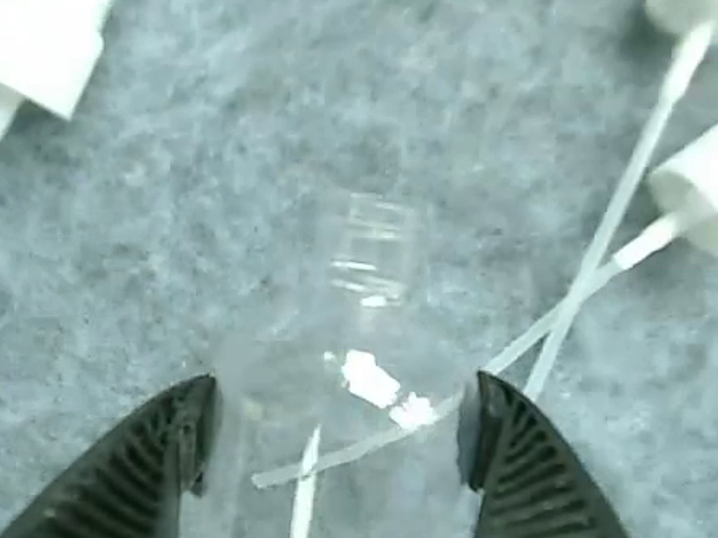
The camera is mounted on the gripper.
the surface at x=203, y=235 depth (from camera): 15.4 cm
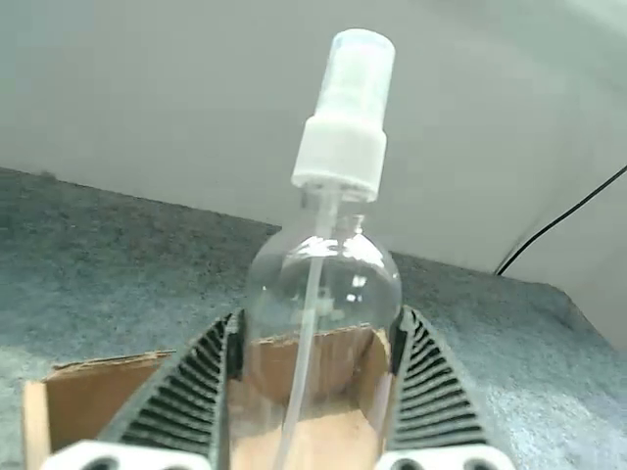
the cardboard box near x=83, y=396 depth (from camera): 15.4 cm
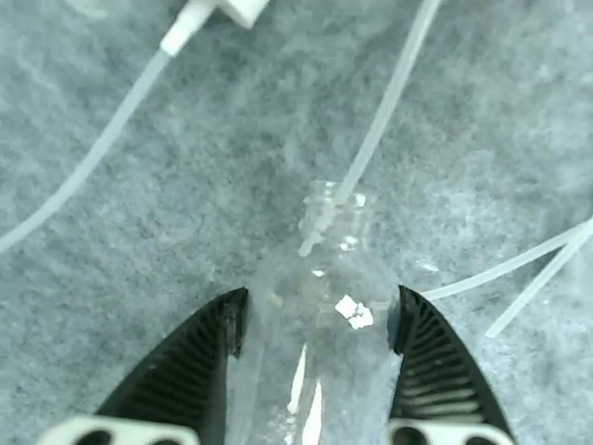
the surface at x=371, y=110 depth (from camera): 12.0 cm
